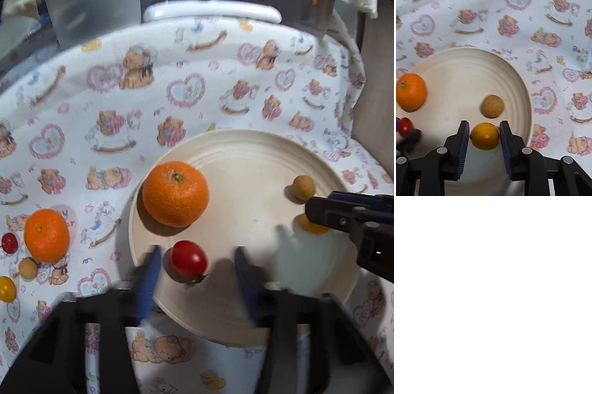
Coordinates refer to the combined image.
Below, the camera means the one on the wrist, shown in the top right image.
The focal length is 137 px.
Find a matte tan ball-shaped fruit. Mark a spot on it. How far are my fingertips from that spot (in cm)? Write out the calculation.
Where the fingertips would meet: pixel (486, 127), depth: about 12.9 cm
Matte tan ball-shaped fruit: pixel (492, 106), depth: about 13.9 cm
Forward = object depth - fingertip depth = 13.9 - 12.9 = 1.0 cm
Right of the fingertips: about 0.7 cm
Down from the fingertips: about -1.9 cm
Total distance = sqrt(forward^2 + right^2 + down^2) = sqrt(1.0^2 + 0.7^2 + (-1.9)^2) = 2.3 cm
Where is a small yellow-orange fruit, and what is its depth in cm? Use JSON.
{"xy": [485, 136], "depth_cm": 11.7}
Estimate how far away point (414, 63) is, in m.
0.21
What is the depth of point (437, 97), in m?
0.18
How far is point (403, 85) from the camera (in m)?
0.15
